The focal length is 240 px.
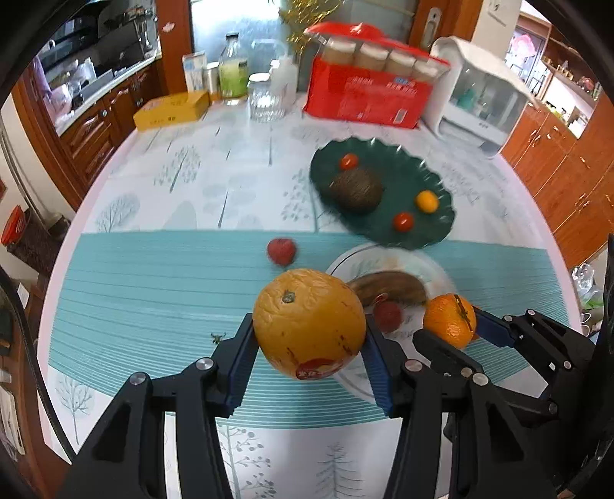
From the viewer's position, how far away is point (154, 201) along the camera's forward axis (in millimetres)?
311

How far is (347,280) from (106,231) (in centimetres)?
37.8

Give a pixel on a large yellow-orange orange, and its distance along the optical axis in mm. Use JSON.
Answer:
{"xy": [309, 322], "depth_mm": 85}

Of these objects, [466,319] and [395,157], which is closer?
[466,319]

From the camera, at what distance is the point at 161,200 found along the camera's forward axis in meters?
0.31

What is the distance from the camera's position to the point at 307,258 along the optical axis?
286 mm

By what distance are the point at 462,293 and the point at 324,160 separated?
0.959ft

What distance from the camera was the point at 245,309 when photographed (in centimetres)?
24.8

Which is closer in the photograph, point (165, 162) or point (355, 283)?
point (355, 283)

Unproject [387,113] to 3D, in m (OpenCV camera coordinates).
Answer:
(0.191, -0.342, 0.448)

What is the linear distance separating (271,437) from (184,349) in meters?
0.13

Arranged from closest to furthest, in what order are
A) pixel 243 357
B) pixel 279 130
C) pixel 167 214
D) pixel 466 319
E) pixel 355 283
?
1. pixel 243 357
2. pixel 466 319
3. pixel 355 283
4. pixel 167 214
5. pixel 279 130

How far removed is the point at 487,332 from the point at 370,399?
0.14m

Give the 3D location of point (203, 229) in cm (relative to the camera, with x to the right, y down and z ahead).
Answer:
(-13.6, -4.1, 29.3)

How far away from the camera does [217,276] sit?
26.3cm

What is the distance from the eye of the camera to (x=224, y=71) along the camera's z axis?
1.335 feet

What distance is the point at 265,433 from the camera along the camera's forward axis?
0.605 ft

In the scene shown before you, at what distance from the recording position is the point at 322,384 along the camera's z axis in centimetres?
21.6
